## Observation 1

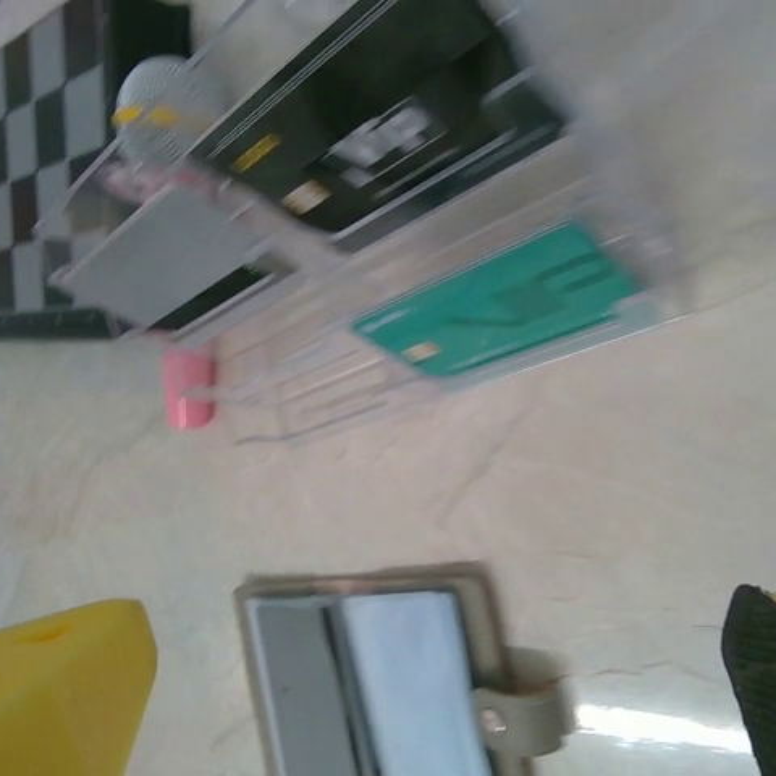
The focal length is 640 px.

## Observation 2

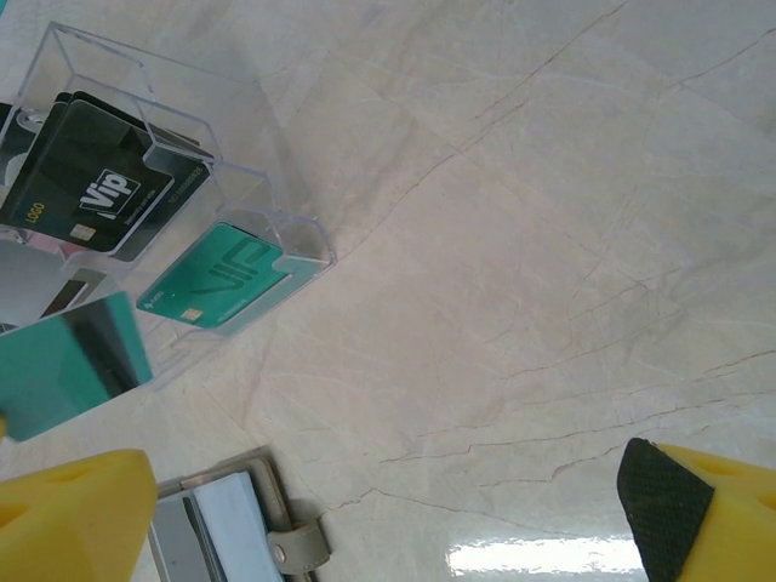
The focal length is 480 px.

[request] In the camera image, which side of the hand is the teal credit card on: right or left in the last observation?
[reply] left
